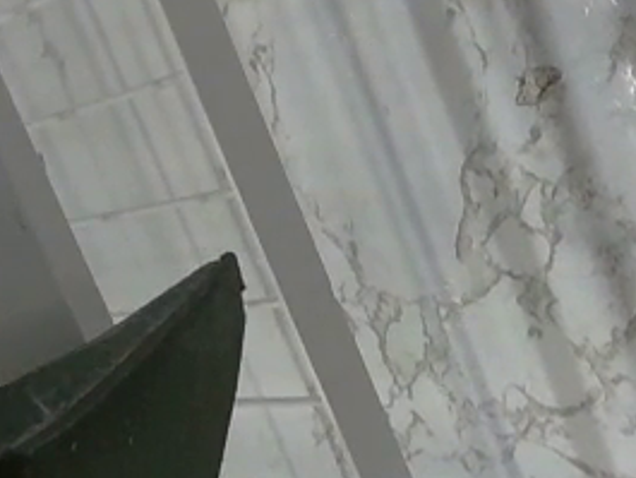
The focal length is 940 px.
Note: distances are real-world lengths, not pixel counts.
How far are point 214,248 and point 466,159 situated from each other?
0.10m

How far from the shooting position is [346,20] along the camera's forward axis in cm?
22.6

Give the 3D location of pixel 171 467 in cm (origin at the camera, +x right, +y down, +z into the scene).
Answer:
(-1.7, 2.7, 11.9)

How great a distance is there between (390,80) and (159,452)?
0.13 meters

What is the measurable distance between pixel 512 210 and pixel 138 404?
13.3 cm

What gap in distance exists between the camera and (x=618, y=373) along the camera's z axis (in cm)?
22.1

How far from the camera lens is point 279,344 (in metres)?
0.29

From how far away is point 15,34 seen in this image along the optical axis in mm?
307

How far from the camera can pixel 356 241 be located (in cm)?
25.5

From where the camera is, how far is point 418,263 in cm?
24.5

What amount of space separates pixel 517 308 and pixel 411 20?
0.248ft

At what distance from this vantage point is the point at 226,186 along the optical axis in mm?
278

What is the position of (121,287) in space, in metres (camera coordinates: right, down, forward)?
(-0.064, 0.015, 0.330)

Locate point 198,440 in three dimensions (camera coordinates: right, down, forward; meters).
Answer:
(-0.015, 0.026, 0.129)

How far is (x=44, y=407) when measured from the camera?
9.6 cm

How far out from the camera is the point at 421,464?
277 millimetres
